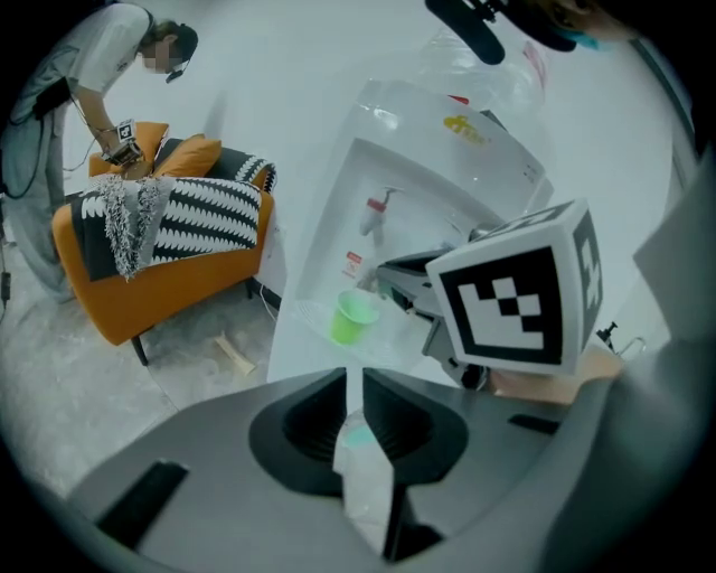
How much depth separates the spot at (x=374, y=162) from the spot at (x=241, y=236) (cm)? No need to be exact. Number only.
=> 26
Depth to the spot at (x=203, y=301), please. Answer in cm. No need to be exact. Number only.
=> 61
Please report the distance between the lens and the spot at (x=258, y=368). Answer in cm. No need to be exact. Number only.
=> 57
Estimate the camera's range to the spot at (x=500, y=313). Answer in cm. No need to be exact. Number only.
=> 6
